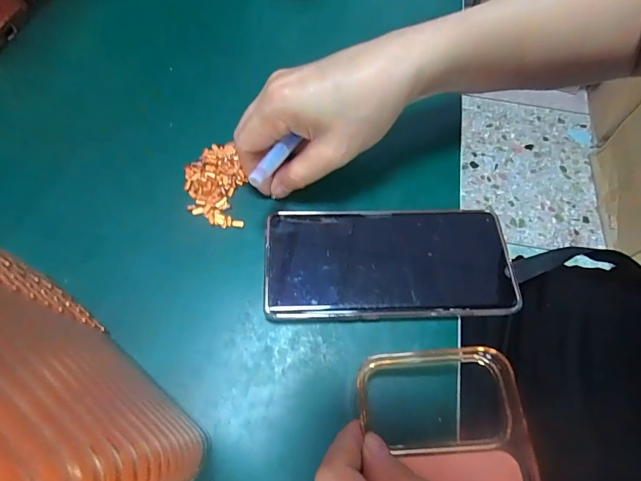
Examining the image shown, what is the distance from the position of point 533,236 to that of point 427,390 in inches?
44.54

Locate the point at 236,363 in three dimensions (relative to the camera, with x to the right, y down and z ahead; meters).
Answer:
(-0.049, 0.072, 0.226)

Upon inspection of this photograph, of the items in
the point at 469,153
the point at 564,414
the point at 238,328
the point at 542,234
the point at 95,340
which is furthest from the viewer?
the point at 469,153

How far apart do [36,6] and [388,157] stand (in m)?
0.365

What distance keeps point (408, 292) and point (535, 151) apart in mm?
1370

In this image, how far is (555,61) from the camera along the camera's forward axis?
264mm

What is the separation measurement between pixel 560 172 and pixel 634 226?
29.0cm

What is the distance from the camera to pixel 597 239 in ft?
3.955

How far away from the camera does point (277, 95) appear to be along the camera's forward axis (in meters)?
0.221

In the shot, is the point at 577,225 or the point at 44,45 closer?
the point at 44,45

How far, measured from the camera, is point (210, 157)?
0.949 ft

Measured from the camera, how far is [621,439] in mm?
320

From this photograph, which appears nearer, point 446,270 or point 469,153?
point 446,270

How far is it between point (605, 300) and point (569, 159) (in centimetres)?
125.9

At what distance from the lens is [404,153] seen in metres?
0.322

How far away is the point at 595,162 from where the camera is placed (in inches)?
53.92

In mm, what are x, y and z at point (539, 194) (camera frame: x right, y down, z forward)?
(734, -157, 1289)

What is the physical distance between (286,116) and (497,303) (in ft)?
0.569

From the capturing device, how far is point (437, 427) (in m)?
0.215

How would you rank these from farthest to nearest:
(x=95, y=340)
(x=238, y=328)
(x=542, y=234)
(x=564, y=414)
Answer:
(x=542, y=234) → (x=564, y=414) → (x=238, y=328) → (x=95, y=340)

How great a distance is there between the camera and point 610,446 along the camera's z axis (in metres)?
0.323

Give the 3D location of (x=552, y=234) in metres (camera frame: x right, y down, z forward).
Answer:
(0.721, -0.018, 1.193)

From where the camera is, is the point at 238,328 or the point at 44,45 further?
the point at 44,45
